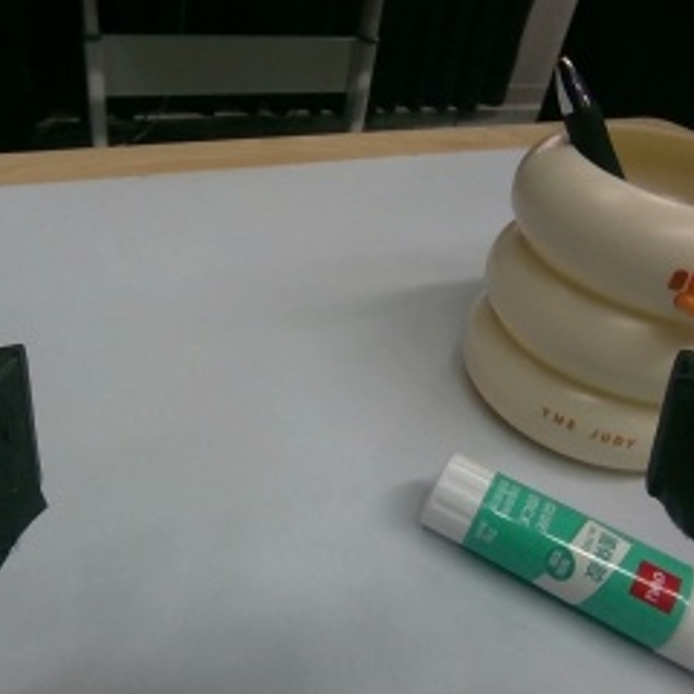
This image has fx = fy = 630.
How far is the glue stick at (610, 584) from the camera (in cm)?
17.6
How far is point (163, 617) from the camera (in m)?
0.170
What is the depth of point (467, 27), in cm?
240.2
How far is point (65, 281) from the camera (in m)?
0.289
